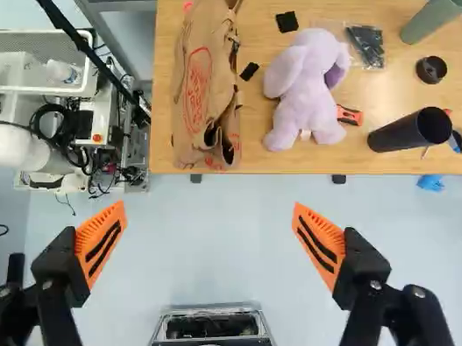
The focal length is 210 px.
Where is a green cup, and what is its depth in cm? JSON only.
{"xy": [438, 12], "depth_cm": 53.3}
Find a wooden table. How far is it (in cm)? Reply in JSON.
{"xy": [258, 154], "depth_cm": 62.3}
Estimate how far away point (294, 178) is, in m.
1.28
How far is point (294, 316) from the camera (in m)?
1.18
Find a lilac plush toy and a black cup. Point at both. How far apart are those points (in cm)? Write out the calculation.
Lilac plush toy: at (306, 89), depth ~ 51.5 cm
Black cup: at (403, 132), depth ~ 48.9 cm
Difference in the image plane ~ 24.8 cm
Depth difference = 51.5 - 48.9 = 2.6 cm
Straight-line distance = sqrt(difference in the image plane**2 + depth difference**2) = sqrt(24.8**2 + 2.6**2) = 24.9 cm
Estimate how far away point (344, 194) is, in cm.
126.7
